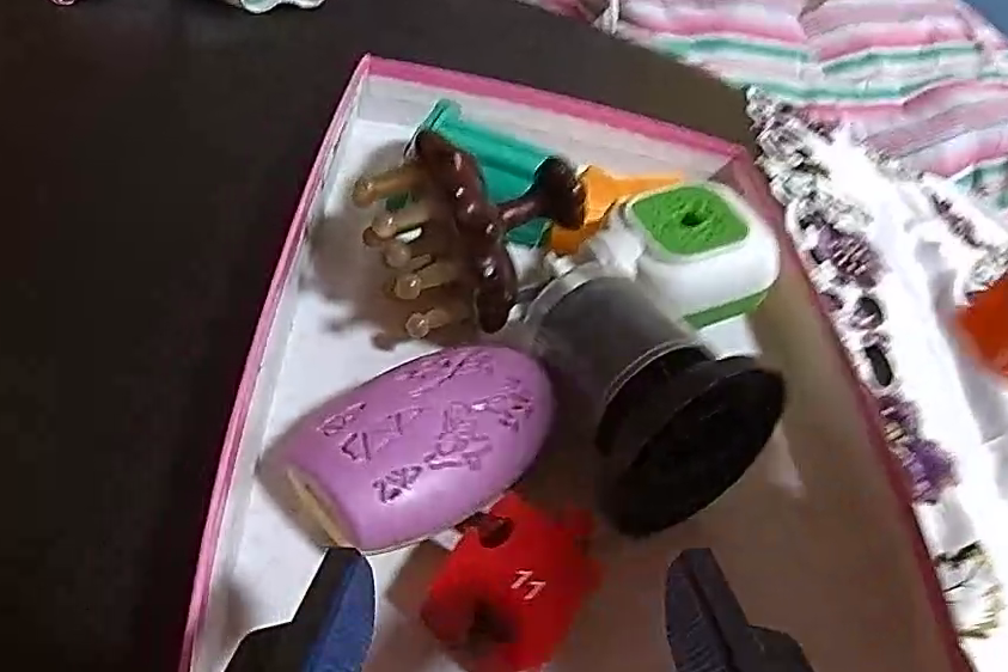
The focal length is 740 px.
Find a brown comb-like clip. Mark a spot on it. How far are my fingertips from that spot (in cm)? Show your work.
Where the fingertips would meet: pixel (516, 560), depth ≈ 13.1 cm
Brown comb-like clip: pixel (445, 243), depth ≈ 19.6 cm
Ahead = object depth - fingertip depth = 19.6 - 13.1 = 6.5 cm
Right of the fingertips ≈ -1.9 cm
Down from the fingertips ≈ -6.9 cm
Total distance = √(ahead² + right² + down²) = √(6.5² + (-1.9)² + (-6.9)²) = 9.7 cm
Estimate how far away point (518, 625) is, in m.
0.154
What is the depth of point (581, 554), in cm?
17.2
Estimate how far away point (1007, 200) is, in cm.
65.9
